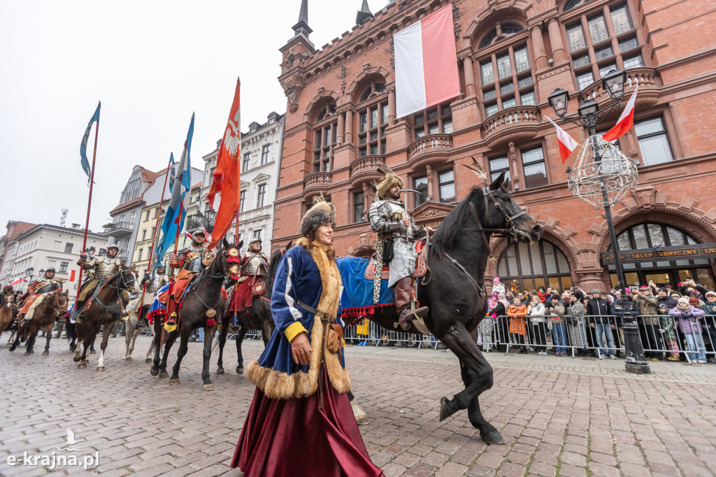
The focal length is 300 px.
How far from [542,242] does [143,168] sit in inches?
1963

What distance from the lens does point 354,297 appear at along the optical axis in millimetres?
4176

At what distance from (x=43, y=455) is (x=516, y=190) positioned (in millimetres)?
16249

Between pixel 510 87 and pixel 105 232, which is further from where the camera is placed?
pixel 105 232

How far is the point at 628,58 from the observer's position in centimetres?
1444

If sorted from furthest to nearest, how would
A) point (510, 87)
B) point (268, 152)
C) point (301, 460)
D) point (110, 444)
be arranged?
point (268, 152) → point (510, 87) → point (110, 444) → point (301, 460)

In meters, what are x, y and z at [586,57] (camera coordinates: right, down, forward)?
(11.58, -9.17, 15.20)

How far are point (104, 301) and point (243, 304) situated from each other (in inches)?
170

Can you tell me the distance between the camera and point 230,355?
9.88 metres

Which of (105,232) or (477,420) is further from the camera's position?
(105,232)

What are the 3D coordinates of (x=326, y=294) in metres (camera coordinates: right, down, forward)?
(-0.26, 0.46, 2.48)

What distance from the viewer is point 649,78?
12.5 metres

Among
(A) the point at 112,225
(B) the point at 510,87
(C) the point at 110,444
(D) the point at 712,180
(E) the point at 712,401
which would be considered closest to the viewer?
(C) the point at 110,444

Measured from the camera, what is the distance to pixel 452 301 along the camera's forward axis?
3.52m

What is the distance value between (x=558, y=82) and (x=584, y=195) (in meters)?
6.42

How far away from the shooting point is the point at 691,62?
1227 cm

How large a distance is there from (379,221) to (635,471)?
3.21 meters

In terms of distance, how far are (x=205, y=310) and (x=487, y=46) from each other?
2031cm

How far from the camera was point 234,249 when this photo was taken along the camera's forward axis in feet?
18.6

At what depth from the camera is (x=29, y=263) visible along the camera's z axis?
46781 millimetres

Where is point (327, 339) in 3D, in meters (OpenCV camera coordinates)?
(-0.24, 0.81, 2.41)

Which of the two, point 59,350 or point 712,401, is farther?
point 59,350

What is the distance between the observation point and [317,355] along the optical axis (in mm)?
2293
